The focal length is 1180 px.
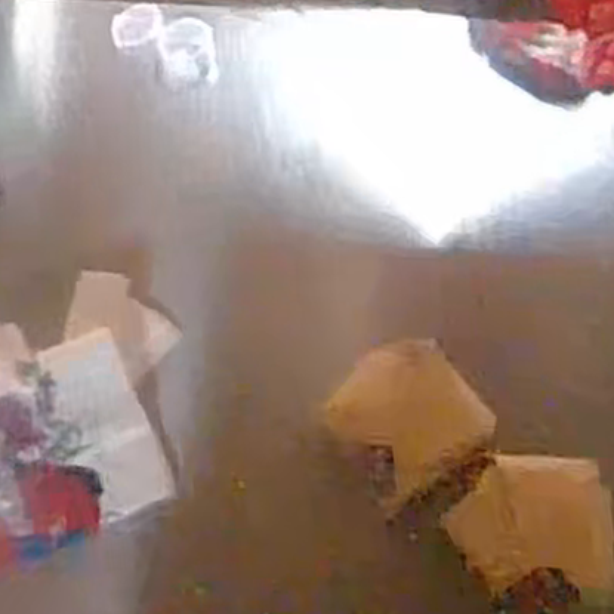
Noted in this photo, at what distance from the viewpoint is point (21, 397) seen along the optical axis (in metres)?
0.909

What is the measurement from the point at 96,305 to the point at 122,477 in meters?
0.142

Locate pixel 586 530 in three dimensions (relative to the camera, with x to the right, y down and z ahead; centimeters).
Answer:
(19.1, 15.2, 83.0)

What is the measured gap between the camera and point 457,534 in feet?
2.852

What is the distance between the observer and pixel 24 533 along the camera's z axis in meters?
0.912

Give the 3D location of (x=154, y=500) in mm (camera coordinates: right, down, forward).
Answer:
(-121, 152, 946)

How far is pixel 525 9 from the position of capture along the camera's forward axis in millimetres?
595

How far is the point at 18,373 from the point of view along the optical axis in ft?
2.981

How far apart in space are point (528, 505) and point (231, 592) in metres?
0.247

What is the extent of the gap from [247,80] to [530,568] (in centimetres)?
50.6

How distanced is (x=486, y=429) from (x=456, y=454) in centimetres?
3.9

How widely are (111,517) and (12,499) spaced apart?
0.253 feet

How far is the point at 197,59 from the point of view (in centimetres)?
106.9

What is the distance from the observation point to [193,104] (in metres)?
1.086

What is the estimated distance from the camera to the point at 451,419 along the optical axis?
35.18 inches

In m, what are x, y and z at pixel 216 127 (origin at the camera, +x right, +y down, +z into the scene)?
(-0.084, -0.167, 1.094)

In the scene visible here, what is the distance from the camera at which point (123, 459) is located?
933mm

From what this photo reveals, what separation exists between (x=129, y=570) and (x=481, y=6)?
0.535 metres
